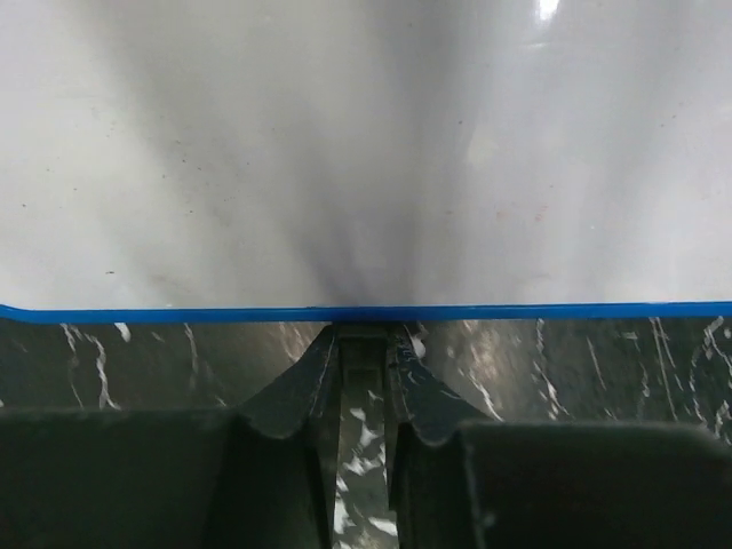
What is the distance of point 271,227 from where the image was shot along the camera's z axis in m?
0.12

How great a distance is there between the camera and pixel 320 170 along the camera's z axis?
4.25 inches

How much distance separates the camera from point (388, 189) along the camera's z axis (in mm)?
110

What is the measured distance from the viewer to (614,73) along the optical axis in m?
0.10

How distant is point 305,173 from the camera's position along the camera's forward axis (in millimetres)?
108

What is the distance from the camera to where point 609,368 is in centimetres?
15.3

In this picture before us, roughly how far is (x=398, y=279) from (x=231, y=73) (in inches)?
2.59

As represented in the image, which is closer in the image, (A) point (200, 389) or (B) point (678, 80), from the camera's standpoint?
(B) point (678, 80)

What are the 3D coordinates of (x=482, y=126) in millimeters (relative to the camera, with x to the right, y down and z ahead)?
(27, -36, 104)

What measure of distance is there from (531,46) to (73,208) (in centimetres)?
11.7

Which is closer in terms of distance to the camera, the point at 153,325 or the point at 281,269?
the point at 281,269

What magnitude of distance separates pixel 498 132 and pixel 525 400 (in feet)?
0.32

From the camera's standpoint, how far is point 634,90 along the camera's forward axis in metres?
0.10

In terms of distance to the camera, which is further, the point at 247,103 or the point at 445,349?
the point at 445,349

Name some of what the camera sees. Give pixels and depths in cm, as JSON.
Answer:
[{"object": "board", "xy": [366, 150], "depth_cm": 10.6}]

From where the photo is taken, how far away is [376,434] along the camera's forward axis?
0.529 ft

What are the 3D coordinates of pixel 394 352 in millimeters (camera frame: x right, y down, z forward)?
(7, 20, 121)
